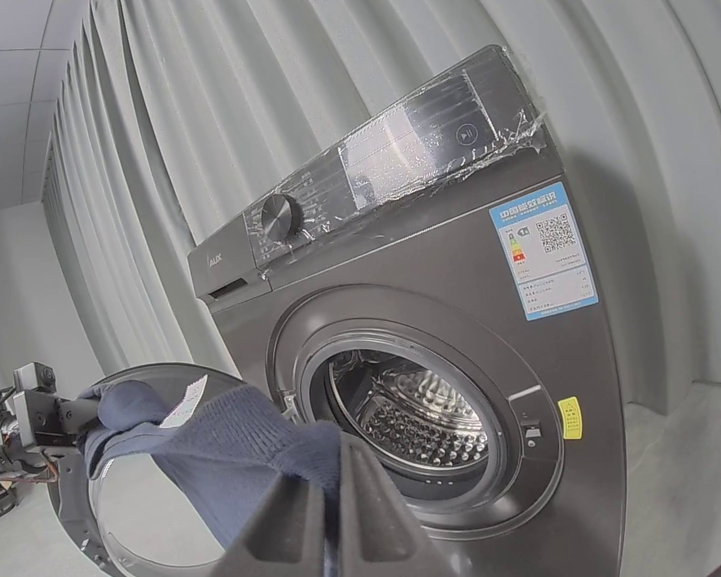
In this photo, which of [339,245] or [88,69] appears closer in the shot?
[339,245]

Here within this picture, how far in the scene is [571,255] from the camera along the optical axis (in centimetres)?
25.3

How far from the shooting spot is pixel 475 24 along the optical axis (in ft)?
1.978

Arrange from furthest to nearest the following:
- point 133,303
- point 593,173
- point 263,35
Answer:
1. point 133,303
2. point 263,35
3. point 593,173

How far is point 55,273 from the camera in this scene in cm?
285.5

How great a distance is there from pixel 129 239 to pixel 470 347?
1.635 metres

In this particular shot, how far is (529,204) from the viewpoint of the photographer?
0.255m

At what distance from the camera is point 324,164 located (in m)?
0.344

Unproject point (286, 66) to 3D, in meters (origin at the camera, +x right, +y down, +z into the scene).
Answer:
(-0.219, -0.696, 0.864)

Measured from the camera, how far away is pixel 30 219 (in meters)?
2.704

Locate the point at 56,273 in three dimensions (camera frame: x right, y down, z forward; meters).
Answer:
(-3.557, -0.112, 2.856)

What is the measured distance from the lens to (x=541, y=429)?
0.326 meters

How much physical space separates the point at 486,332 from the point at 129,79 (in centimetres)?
184.0

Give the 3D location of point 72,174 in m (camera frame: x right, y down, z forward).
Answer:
(-1.975, -0.769, 1.643)

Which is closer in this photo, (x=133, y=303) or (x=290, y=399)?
(x=290, y=399)

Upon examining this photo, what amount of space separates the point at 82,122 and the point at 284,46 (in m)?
1.550

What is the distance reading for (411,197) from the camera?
299 mm

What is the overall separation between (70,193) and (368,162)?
2634 mm

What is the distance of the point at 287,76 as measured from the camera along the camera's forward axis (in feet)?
2.920

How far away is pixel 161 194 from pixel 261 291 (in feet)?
3.775

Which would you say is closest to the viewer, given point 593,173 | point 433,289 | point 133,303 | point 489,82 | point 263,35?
point 489,82

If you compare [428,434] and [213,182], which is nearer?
[428,434]

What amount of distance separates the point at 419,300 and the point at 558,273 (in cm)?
14.1
